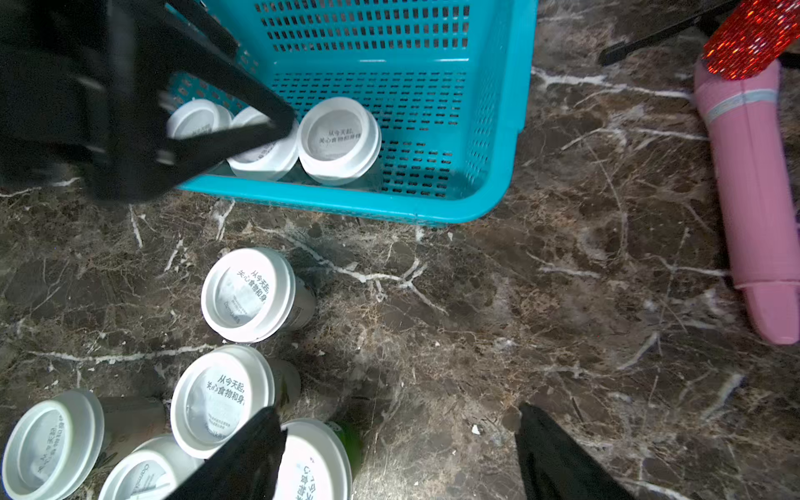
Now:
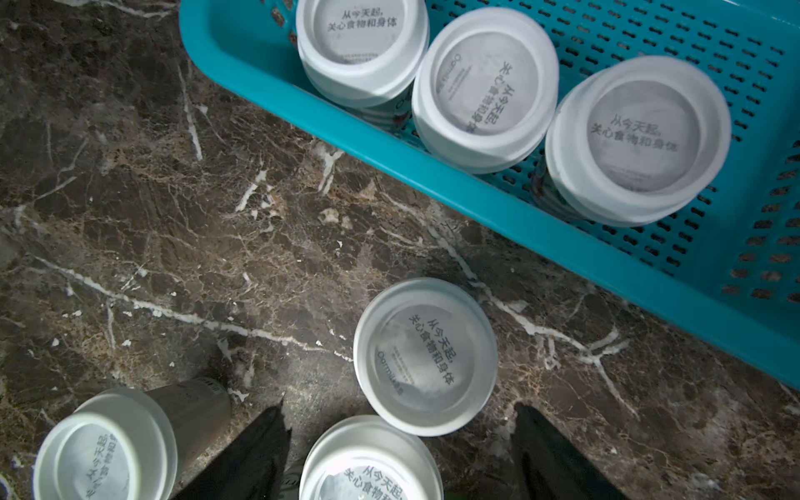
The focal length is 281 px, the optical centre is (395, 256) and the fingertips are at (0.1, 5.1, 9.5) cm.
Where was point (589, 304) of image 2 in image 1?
[396, 249]
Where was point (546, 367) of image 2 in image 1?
[378, 300]
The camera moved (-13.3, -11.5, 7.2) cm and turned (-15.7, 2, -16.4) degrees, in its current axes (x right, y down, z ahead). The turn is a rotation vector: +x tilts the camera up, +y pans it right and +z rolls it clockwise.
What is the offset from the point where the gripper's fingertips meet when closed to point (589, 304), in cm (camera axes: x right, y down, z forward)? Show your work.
Match in image 1: (396, 249)
Lens distortion: small
Corrected for the turn = (396, 249) rotated by (15.7, -2, 16.4) degrees = (399, 170)
Disparity in x = 399 - 589 = -190 px
Pixels from centre = 399 - 395 = 4 px
Depth = (focal length * move right - pixels from centre * move ahead) / disparity = (281 * (-13.3) - 4 * 7.2) / (-190) = (-3737.3 - 28.8) / (-190) = -3766.1 / (-190) = 19.8 cm
Right of the camera ≈ 13.7 cm
Down from the camera ≈ 3.1 cm
From the fingertips = (right, down, depth) - fingertips = (13.7, 3.1, 19.8) - (0.1, 5.1, 9.5) = (13.6, -2.0, 10.3) cm
If I closed now, would that point be between the fingertips? no
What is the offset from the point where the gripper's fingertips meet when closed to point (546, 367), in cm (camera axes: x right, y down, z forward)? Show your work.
Match in image 1: (378, 300)
Lens distortion: small
Corrected for the turn = (378, 300) rotated by (15.7, -2, 16.4) degrees = (368, 216)
Disparity in x = 368 - 546 = -178 px
Pixels from centre = 368 - 395 = -27 px
Depth = (focal length * move right - pixels from centre * move ahead) / disparity = (281 * (-13.3) - (-27) * 7.2) / (-178) = (-3737.3 - (-194.4)) / (-178) = -3542.9 / (-178) = 19.9 cm
Right of the camera ≈ 10.7 cm
Down from the camera ≈ 7.3 cm
From the fingertips = (right, down, depth) - fingertips = (10.7, 7.3, 19.9) - (0.1, 5.1, 9.5) = (10.6, 2.2, 10.4) cm
If I closed now, would that point be between the fingertips? no
